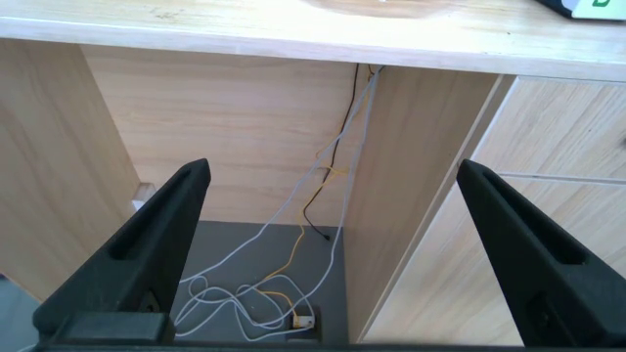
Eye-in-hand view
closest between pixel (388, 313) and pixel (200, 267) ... Pixel (388, 313)
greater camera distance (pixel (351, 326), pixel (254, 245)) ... Pixel (254, 245)
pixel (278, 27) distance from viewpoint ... 11.2 in
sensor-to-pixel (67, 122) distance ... 31.5 in
